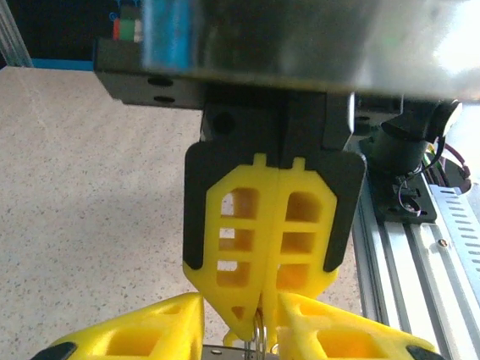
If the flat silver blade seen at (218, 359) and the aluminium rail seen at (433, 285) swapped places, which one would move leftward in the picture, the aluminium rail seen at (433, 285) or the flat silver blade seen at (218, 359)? the aluminium rail
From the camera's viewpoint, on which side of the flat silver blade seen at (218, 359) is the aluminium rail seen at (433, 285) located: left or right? right
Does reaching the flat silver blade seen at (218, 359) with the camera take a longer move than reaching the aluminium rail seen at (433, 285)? no
